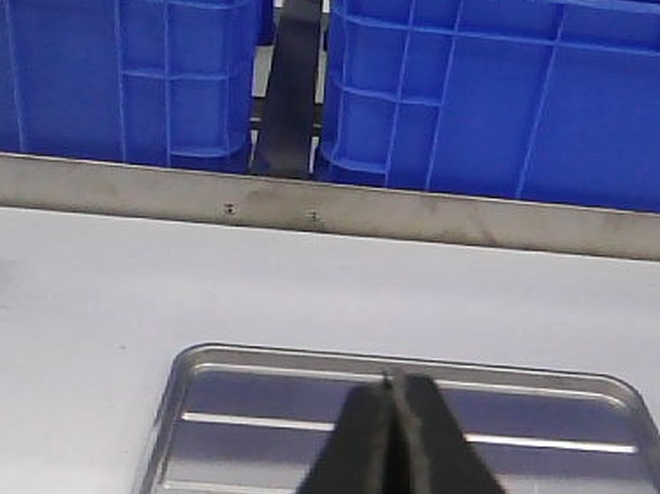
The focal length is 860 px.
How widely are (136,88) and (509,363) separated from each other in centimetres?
28.7

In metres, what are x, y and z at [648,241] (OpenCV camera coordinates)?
(0.224, -0.004, 0.600)

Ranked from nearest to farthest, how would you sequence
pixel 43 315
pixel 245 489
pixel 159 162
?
1. pixel 245 489
2. pixel 43 315
3. pixel 159 162

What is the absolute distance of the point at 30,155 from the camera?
0.584m

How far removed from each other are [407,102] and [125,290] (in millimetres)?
210

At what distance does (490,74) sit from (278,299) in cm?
19.4

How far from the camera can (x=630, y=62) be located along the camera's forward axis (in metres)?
0.532

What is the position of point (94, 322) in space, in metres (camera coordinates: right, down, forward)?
(-0.127, 0.040, 0.479)

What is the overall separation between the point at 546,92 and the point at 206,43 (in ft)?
0.711

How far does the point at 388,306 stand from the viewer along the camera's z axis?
517 mm

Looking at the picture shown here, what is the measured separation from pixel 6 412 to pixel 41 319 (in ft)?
0.255

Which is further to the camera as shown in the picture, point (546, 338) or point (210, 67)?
point (210, 67)

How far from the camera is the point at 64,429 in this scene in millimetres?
402

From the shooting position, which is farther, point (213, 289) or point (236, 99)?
point (236, 99)

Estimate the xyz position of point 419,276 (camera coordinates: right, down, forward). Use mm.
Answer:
(57, 19, 552)

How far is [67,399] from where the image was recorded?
0.421 meters

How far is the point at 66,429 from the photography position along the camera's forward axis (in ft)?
1.319

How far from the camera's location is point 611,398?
0.447 metres

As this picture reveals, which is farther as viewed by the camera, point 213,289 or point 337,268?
point 337,268

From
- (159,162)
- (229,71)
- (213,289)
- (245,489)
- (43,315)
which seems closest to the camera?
(245,489)

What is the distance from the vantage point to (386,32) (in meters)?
0.528

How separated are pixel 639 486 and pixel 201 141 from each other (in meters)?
0.342

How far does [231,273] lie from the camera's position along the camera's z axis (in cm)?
53.7
